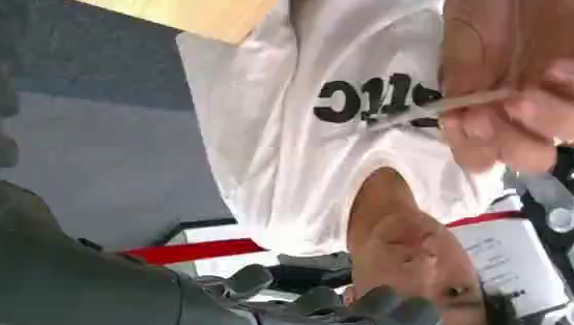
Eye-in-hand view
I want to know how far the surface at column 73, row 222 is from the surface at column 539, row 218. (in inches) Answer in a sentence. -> As the crow flies, the surface at column 73, row 222 to the surface at column 539, row 218 is 98.5 in.
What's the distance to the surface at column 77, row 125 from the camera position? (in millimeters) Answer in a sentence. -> From the lens, the surface at column 77, row 125 is about 1908 mm away.
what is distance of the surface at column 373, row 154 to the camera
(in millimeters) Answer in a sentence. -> The z-distance from the camera to the surface at column 373, row 154 is 582 mm.
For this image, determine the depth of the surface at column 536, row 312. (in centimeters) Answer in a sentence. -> The distance between the lens and the surface at column 536, row 312 is 542.8 cm.
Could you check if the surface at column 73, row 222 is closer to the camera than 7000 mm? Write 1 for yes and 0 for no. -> 1
